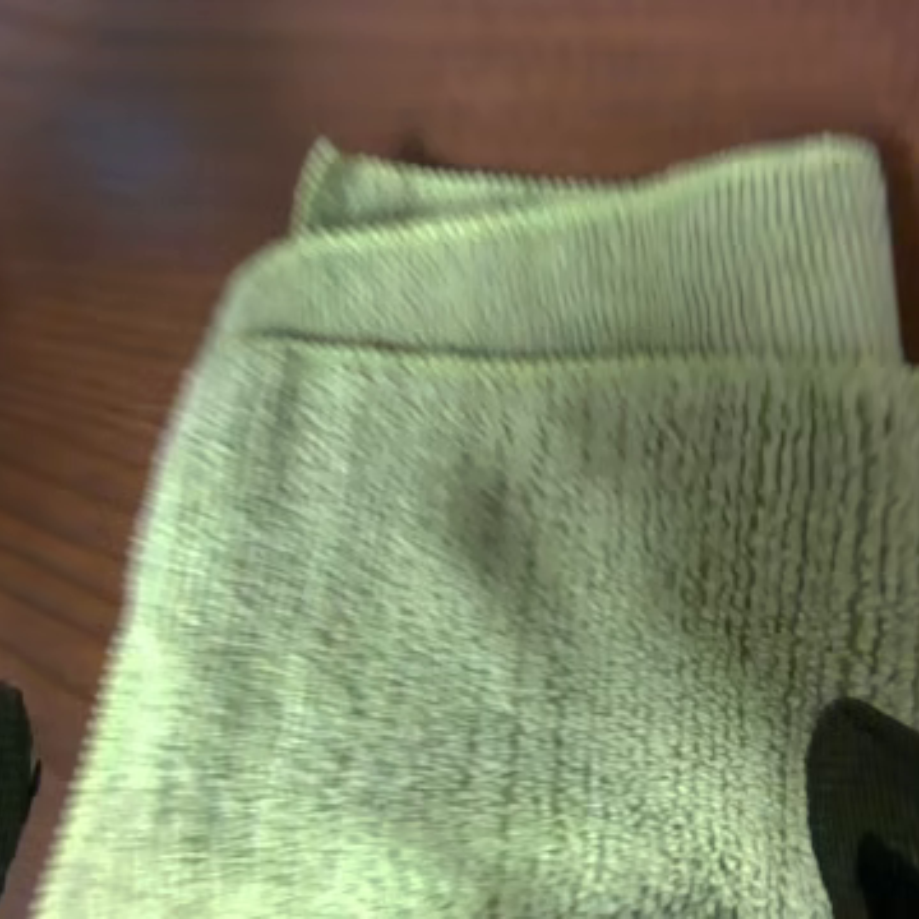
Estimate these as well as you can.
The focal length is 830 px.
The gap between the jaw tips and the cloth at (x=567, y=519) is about 2.7 inches.
